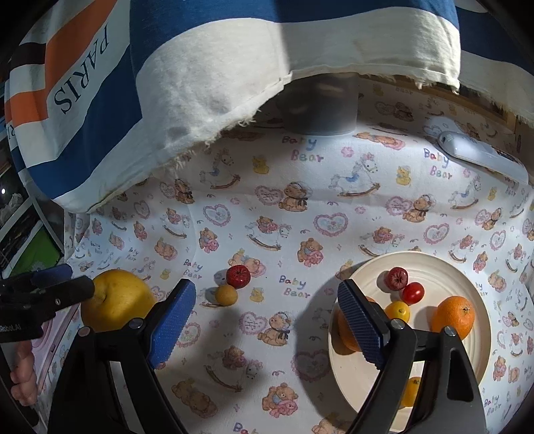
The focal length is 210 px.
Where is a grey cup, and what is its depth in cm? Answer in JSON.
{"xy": [320, 107], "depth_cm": 15.1}
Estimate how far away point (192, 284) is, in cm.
10.9
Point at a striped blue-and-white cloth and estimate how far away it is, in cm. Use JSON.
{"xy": [200, 83], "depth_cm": 6.0}
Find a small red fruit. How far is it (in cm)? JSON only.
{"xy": [238, 276], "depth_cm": 21.3}
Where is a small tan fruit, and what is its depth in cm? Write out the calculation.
Position in the image: (226, 294)
Edges: (214, 295), (238, 295)
Size in the image = 238 - 214 = 24 px
Real size ~ 2.4 cm
Depth = focal length * real size / size in the image = 210 * 2.4 / 24 = 21.0 cm
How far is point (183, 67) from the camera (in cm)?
5.5
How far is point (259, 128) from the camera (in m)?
0.20
